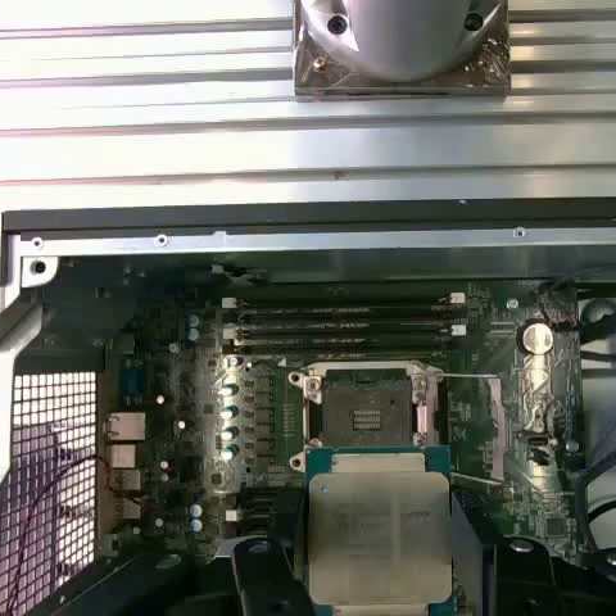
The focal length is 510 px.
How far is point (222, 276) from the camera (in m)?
0.324
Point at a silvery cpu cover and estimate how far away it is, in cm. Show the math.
Position in the image: (356, 45)
Edges: (295, 48), (508, 48)
Size in pixels = 508 - 295 = 213 px
Physical size ≈ 15.5 cm
Distance from the camera = focal length × physical size / size in pixels = 510 × 15.5 / 213 = 37.1 cm
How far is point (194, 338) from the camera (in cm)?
33.7
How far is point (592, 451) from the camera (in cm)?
34.4
